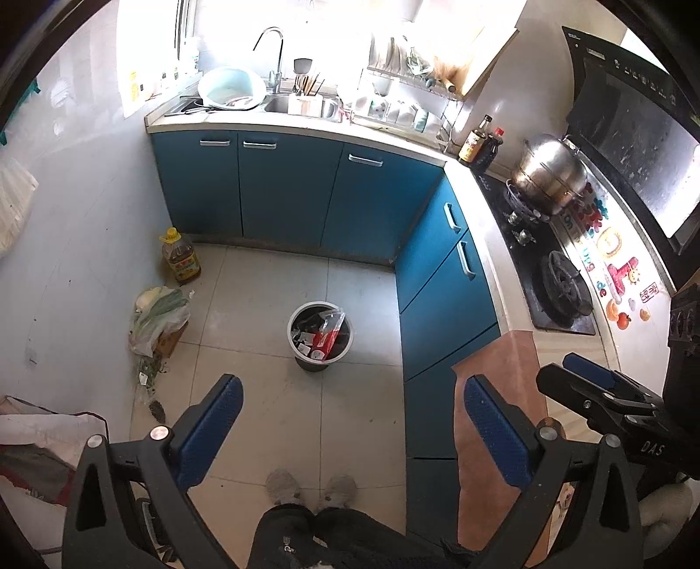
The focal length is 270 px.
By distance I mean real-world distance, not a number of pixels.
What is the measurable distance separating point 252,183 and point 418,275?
0.814 m

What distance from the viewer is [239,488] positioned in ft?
2.636

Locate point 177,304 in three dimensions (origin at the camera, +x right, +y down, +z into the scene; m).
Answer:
(-0.699, 0.031, 0.921)

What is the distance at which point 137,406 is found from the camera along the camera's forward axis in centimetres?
82.4

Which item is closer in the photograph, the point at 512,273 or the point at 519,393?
the point at 519,393

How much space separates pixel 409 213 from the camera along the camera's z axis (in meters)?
1.153

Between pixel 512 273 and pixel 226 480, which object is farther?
pixel 226 480

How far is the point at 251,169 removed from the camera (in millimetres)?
942

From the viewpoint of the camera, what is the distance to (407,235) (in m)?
1.283

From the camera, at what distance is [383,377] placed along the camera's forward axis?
1205mm

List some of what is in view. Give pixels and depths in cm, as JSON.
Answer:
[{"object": "blue cabinets", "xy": [285, 187], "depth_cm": 103.3}, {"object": "steel pot", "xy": [549, 175], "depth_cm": 66.7}, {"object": "black stove", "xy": [547, 270], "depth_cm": 66.7}, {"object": "trash bin", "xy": [319, 335], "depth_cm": 102.5}, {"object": "sink", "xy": [278, 105], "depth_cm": 96.4}, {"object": "yellow-capped oil jug", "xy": [180, 257], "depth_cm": 105.0}]

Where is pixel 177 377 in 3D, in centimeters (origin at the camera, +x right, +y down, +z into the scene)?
(-76.4, 35.8, 96.5)

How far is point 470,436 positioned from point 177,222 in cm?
154.6

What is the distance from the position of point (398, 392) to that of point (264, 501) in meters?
0.778

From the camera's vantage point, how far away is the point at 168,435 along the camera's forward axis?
0.062 metres

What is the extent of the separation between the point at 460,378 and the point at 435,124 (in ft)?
2.940

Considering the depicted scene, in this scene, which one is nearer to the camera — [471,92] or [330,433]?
[471,92]

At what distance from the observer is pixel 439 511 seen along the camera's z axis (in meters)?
0.656
